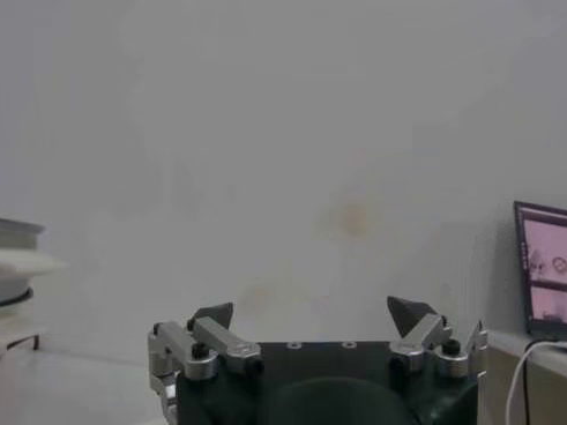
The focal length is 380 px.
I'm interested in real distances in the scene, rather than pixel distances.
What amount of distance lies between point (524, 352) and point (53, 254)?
0.81 m

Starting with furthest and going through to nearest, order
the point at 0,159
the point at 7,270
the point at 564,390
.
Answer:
the point at 0,159 > the point at 564,390 > the point at 7,270

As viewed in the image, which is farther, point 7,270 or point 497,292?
point 497,292

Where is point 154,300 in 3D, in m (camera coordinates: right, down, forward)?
(-0.243, 0.166, 0.718)

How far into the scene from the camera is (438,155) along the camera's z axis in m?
0.79

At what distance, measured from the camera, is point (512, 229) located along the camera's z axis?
781 mm

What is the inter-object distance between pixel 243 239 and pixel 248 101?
0.28 meters

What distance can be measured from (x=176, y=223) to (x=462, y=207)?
582 mm

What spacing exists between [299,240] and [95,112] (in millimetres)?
476

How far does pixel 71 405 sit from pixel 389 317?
0.55 meters

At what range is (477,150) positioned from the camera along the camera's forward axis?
79.4 centimetres

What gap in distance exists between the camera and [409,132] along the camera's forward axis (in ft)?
2.59

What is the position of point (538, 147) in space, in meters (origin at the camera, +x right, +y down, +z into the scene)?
(0.554, -0.142, 0.805)

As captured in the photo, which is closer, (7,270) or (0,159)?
(7,270)

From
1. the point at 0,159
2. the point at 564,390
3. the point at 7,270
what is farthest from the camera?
the point at 0,159

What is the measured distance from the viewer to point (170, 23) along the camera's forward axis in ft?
2.57

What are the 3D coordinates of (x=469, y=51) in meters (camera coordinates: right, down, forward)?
(0.404, -0.350, 0.815)

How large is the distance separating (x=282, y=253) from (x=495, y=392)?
42.7 cm

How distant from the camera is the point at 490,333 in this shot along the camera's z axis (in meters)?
0.66

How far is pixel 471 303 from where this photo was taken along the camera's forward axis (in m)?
0.76

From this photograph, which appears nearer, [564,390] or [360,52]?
[564,390]

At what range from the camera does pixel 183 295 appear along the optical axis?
72.4cm

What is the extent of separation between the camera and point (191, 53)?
779mm
